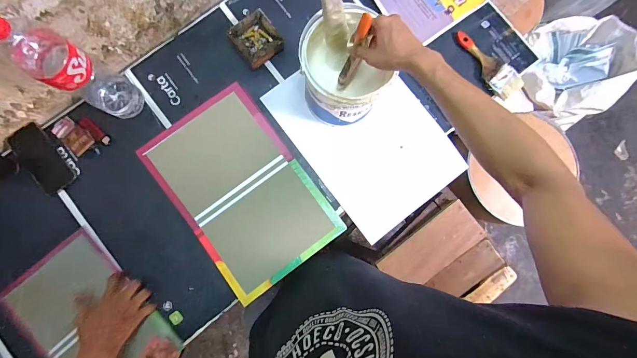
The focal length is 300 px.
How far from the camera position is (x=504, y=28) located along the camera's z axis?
2.586ft

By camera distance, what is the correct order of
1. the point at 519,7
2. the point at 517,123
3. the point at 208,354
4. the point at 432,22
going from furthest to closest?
the point at 208,354 → the point at 519,7 → the point at 432,22 → the point at 517,123

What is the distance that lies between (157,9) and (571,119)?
5.515ft

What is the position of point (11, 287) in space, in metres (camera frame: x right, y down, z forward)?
(-0.730, 0.258, 0.704)

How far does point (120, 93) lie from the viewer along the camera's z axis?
2.334ft

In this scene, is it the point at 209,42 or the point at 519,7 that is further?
the point at 519,7

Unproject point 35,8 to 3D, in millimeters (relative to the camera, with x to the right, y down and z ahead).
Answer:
(-509, -307, 531)

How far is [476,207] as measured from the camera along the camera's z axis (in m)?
0.974

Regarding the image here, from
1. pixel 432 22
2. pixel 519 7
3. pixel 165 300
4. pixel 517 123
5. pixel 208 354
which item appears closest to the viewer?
pixel 517 123

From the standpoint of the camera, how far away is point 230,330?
4.802 feet

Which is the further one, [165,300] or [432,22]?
[432,22]

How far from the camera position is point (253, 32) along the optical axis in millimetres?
730

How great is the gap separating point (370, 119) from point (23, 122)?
2.760 ft

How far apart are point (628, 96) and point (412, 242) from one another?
1.802 metres

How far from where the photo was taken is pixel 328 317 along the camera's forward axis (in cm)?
39.4

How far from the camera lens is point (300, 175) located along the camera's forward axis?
0.582 meters

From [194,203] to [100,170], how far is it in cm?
24.0

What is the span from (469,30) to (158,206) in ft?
2.989

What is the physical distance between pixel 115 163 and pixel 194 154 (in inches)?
7.58

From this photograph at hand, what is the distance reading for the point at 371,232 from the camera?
74.4cm

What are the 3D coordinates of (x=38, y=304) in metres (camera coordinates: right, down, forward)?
(-0.648, 0.291, 0.684)

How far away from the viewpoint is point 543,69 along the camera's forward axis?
3.877 feet

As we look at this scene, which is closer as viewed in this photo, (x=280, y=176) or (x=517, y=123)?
(x=517, y=123)
